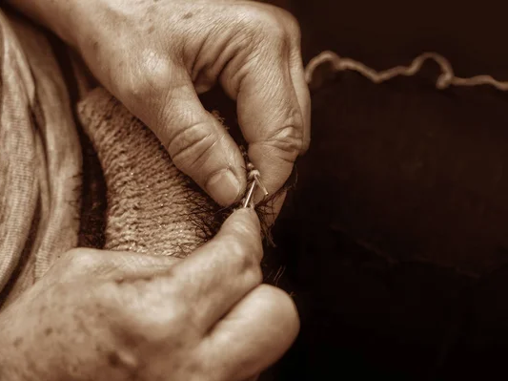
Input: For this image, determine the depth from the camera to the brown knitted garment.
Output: Around 14.1 in.
